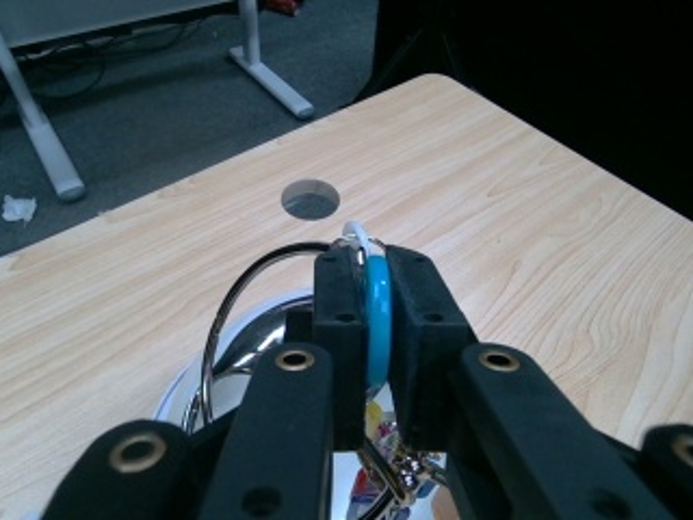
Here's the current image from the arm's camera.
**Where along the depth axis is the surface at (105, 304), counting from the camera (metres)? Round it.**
0.3 metres

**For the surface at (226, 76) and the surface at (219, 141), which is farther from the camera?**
The surface at (226, 76)

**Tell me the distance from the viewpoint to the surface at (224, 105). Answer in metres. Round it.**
1.6 metres

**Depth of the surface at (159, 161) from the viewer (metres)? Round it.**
1.4 metres

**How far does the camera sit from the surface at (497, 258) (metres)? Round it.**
0.4 metres

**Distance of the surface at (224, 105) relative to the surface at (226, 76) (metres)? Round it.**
0.2 metres

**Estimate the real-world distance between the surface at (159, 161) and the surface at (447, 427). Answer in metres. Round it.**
1.5 metres

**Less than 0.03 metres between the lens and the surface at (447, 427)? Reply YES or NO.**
NO

